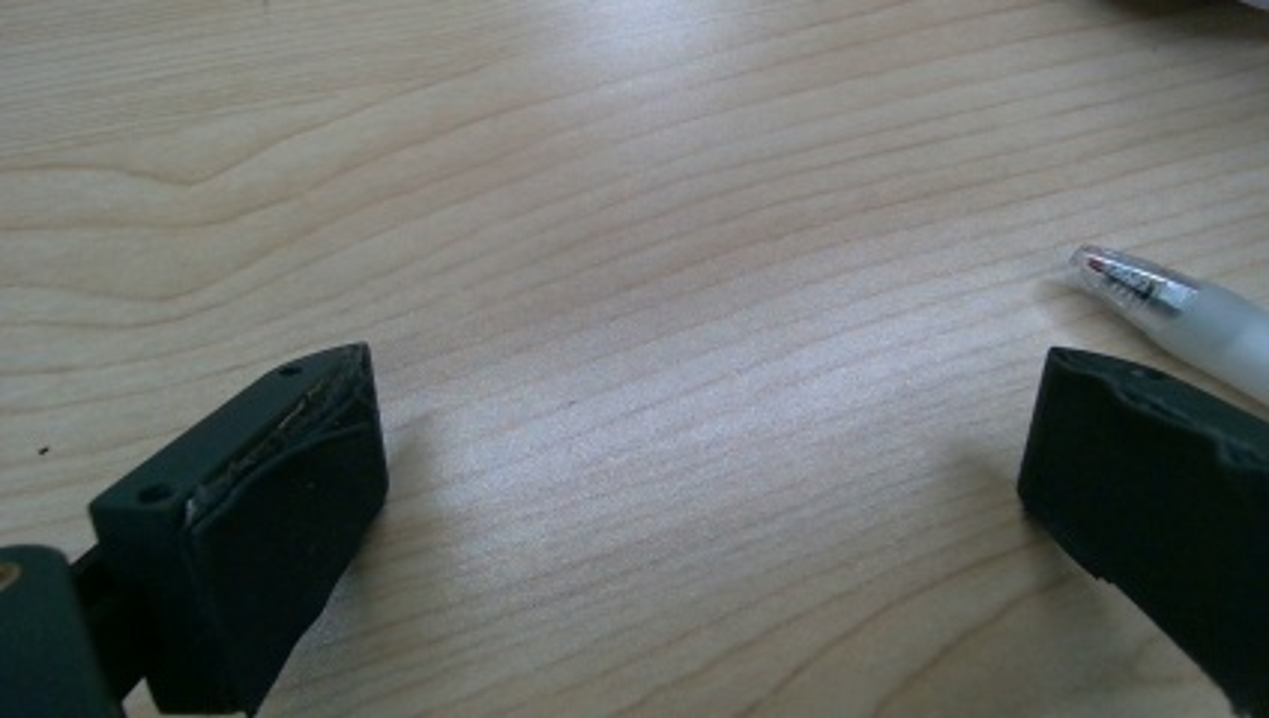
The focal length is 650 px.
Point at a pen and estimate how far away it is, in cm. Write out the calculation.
Location: (1180, 306)
Endpoints: (1162, 346), (1195, 279)
Apparent size = √((1195 − 1162)² + (346 − 279)²) = 75 px
True size ≈ 1.1 cm
Distance = focal length × true size / apparent size = 650 × 1.1 / 75 = 9.5 cm
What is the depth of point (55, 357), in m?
0.10
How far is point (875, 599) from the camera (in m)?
0.09
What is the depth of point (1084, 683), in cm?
8.4
